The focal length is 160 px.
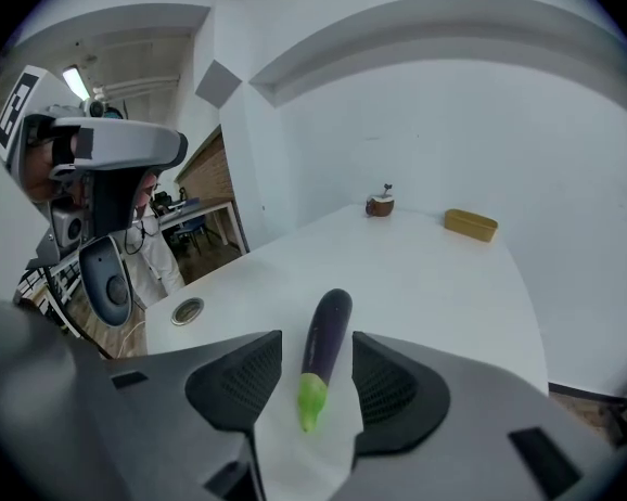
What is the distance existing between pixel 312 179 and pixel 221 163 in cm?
147.4

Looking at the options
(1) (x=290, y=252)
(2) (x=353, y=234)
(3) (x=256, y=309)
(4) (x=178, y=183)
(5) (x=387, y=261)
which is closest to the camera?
(3) (x=256, y=309)

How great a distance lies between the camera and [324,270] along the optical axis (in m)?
0.320

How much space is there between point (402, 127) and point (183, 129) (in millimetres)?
3153

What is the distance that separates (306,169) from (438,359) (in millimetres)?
951

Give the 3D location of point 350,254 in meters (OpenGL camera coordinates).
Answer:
(0.085, -0.009, -0.364)

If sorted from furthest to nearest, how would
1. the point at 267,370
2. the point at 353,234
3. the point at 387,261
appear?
the point at 353,234
the point at 387,261
the point at 267,370

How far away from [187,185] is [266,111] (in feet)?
13.564

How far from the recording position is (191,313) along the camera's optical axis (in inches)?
9.38

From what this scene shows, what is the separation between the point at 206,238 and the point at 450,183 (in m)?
3.981

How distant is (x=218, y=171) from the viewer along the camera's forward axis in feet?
5.911

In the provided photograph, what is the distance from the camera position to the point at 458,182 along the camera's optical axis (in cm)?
42.0

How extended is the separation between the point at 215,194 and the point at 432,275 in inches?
106.97

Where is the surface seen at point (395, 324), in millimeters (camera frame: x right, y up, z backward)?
(110, -100, -196)

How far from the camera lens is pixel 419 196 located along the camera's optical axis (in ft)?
1.768

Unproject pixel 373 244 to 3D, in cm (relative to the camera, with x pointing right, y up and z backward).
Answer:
(14.9, 1.5, -39.2)

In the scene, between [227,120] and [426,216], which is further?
[227,120]

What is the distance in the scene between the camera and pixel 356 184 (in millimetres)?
702

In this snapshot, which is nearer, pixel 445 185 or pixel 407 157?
pixel 445 185

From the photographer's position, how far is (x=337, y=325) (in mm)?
164

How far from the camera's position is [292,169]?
92.7cm

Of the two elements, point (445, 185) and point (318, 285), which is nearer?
point (318, 285)

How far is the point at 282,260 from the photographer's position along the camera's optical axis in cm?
36.6
